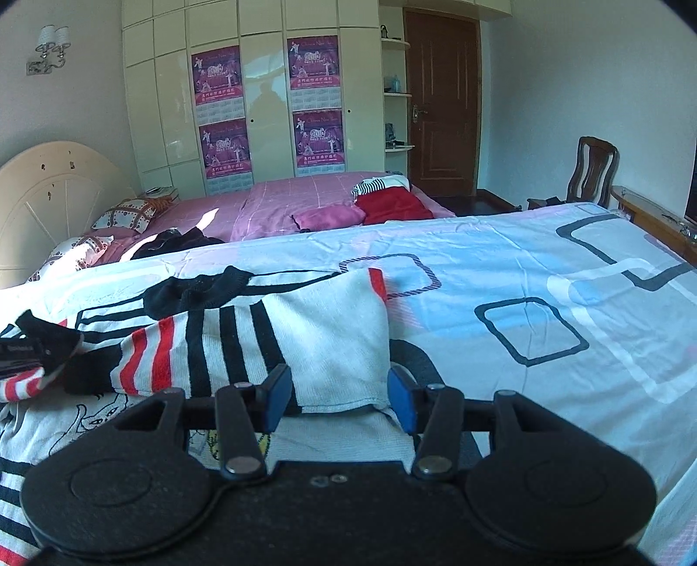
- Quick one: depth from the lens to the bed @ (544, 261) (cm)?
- I'd estimate 43.0 cm.
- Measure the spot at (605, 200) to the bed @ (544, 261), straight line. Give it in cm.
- That's roughly 197.5 cm.
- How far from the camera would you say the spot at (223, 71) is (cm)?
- About 193.3 cm.
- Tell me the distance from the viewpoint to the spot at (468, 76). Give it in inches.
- 101.2 in.
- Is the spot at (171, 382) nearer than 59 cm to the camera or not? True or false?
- true
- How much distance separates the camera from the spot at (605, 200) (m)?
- It's about 1.599 m away.
